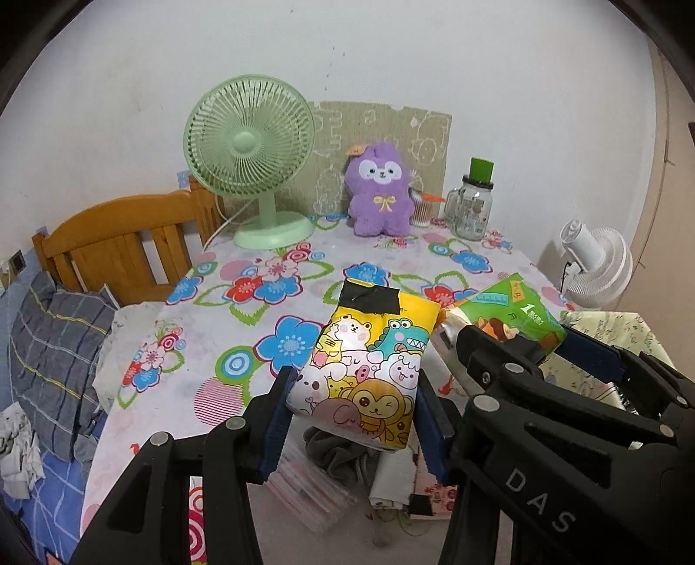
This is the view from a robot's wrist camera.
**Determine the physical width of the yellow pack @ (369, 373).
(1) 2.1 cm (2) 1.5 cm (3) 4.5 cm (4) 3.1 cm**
3

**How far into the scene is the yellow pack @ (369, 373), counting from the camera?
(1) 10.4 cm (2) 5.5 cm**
1

